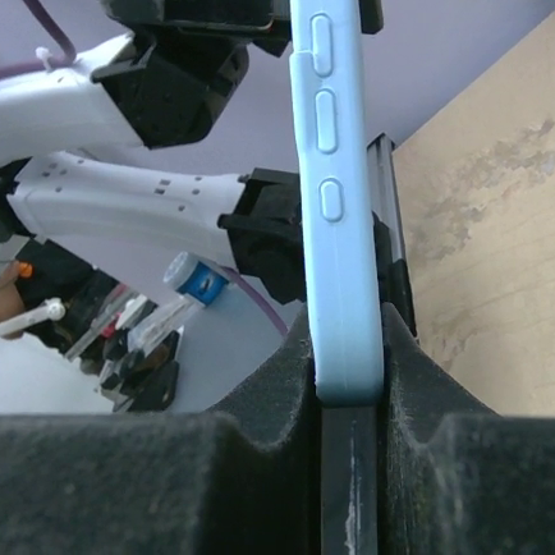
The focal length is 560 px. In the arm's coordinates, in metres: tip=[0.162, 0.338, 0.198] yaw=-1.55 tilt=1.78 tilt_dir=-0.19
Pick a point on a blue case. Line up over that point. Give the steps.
Blue case: at (325, 23)
Going straight down, the gripper lands: right of the picture
Offset right in the picture ≈ 0.051 m, ignoring height (the point only appears left of the landing spot because of the viewpoint)
Offset up in the picture ≈ -0.012 m
Picture right, in the arm's axes = (cos(yaw), sin(yaw)) = (cos(-1.55), sin(-1.55)) = (0.021, -1.000)
Picture up, in the arm's axes = (-sin(yaw), cos(yaw)) = (1.000, 0.021)
Move = offset right * picture right + offset up * picture up = 0.051 * (0.021, -1.000) + (-0.012) * (1.000, 0.021) = (-0.011, -0.051) m
Goal = tip + move = (0.162, 0.338) + (-0.011, -0.051) = (0.151, 0.287) m
Distance to move = sqrt((-0.011)^2 + (-0.051)^2) = 0.052 m
Lined up before moving (within 0.02 m)? 0.052 >= 0.02, so no
